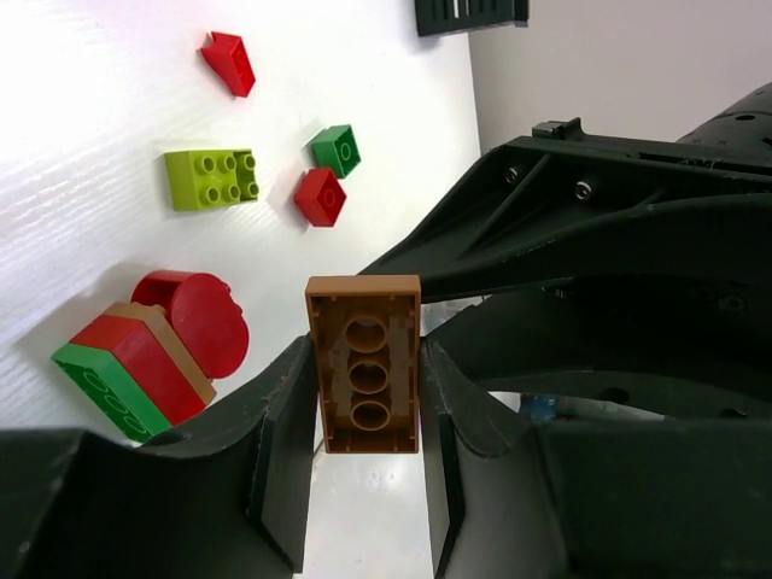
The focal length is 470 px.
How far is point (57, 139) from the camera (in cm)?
20.3
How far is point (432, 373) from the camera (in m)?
0.111
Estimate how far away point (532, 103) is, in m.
0.759
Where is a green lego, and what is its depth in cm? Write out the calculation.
Location: (208, 180)
Endpoints: (170, 182), (253, 174)
Span in the image = √((253 - 170)² + (182 - 174)²) = 83 px
Physical span ≈ 4.9 cm
Depth = focal length × physical span / span in the image = 470 × 4.9 / 83 = 27.7 cm
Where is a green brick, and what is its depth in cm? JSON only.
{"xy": [92, 368], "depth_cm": 19.7}
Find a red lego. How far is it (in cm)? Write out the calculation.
Location: (226, 57)
Endpoints: (217, 74), (245, 50)
Span in the image = √((245 - 217)² + (74 - 50)²) = 37 px
Physical span ≈ 2.2 cm
Depth = focal length × physical span / span in the image = 470 × 2.2 / 37 = 27.9 cm
